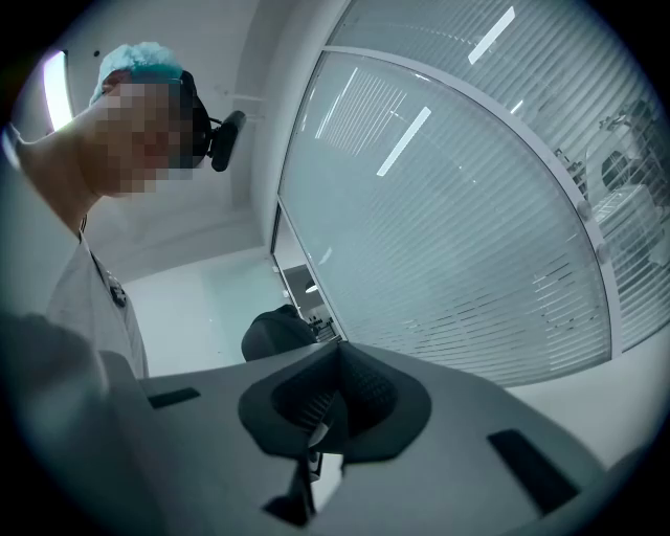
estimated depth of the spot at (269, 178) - 50.9 inches
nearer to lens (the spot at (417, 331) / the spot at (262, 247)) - the spot at (417, 331)
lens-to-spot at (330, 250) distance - 33.0 inches
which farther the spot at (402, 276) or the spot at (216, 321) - the spot at (216, 321)
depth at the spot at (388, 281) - 22.8 inches
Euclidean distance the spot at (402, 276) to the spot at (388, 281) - 2.6 inches
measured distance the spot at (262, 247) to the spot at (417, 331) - 76.3 inches
